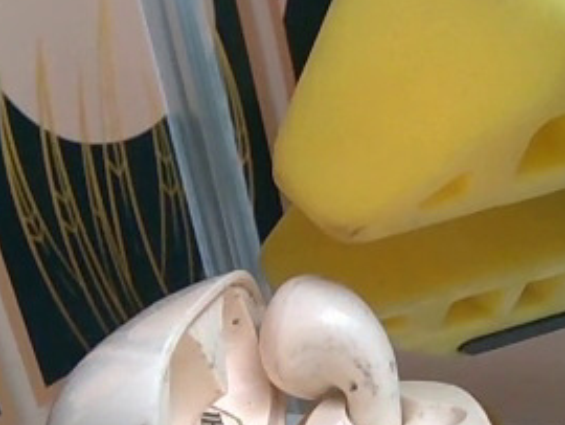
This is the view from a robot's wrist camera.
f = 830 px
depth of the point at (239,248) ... 81 centimetres
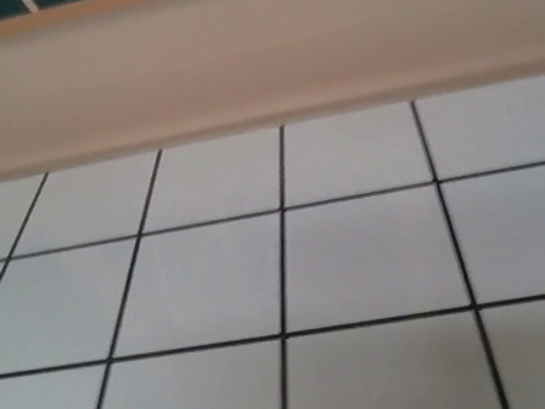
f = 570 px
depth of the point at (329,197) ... 37 centimetres
